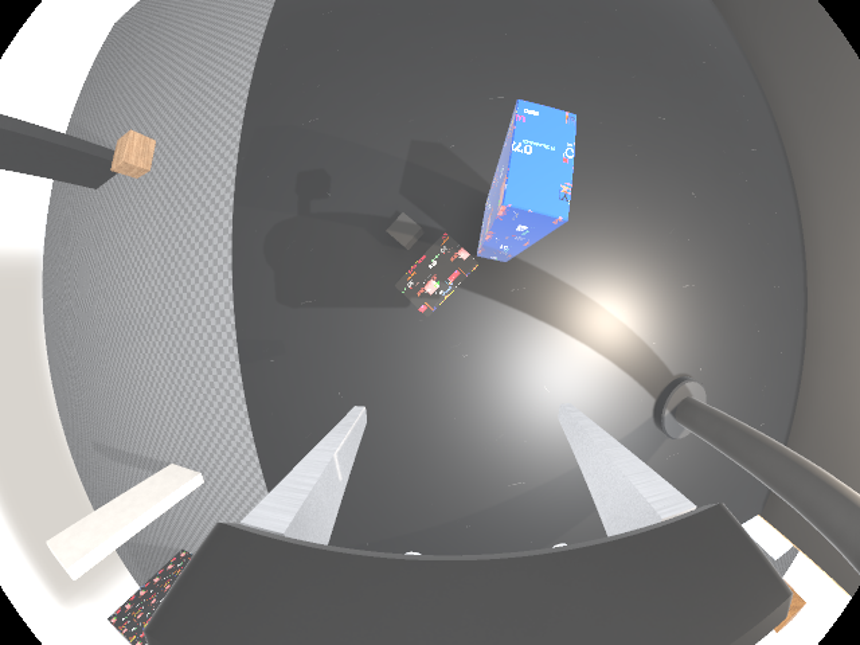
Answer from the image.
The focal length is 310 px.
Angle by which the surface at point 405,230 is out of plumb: 89°
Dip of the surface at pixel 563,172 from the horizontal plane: 0°
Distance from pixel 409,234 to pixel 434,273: 6 centimeters
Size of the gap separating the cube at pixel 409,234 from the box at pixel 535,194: 6 centimeters
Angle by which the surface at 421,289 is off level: 0°
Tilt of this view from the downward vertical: 7°
